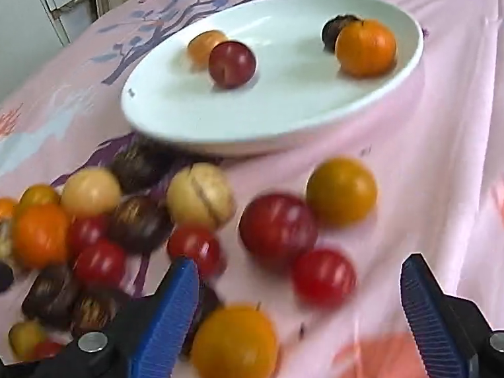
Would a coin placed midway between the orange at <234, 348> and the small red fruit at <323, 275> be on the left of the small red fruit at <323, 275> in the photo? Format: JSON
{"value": "yes"}
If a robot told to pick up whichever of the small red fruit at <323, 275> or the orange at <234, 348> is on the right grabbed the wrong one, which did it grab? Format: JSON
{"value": "the orange"}
